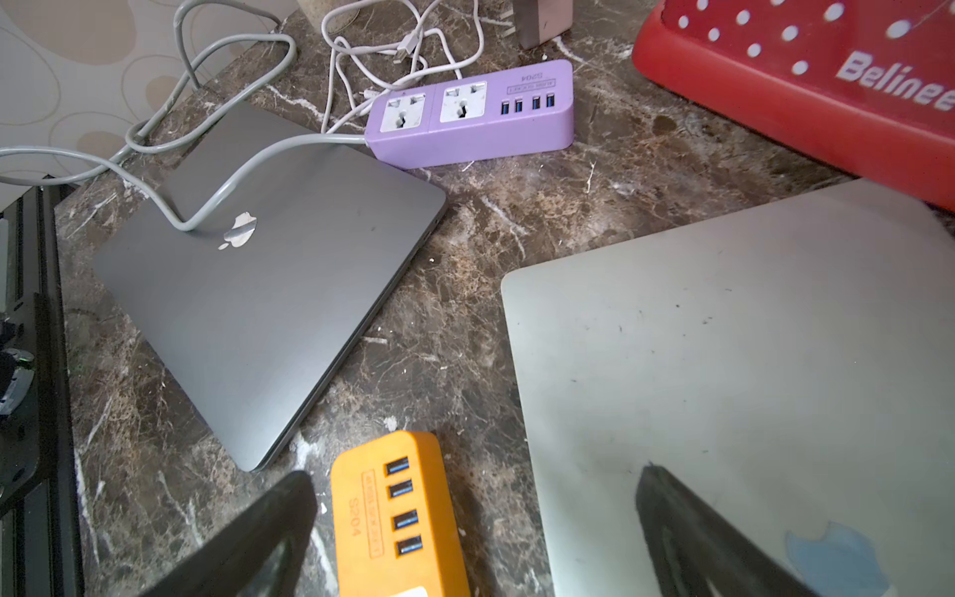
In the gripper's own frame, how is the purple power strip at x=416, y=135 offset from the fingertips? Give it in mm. Left 47 mm, then up 76 mm, then forward 209 mm
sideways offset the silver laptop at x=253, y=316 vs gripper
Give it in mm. Left 164 mm
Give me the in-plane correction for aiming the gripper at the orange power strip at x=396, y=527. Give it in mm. Left 38 mm, then down 71 mm
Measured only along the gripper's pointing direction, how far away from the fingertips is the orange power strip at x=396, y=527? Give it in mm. 31 mm
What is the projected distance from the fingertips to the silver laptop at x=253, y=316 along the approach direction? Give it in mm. 149 mm
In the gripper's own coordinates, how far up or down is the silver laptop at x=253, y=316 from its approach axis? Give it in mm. Down 34 mm
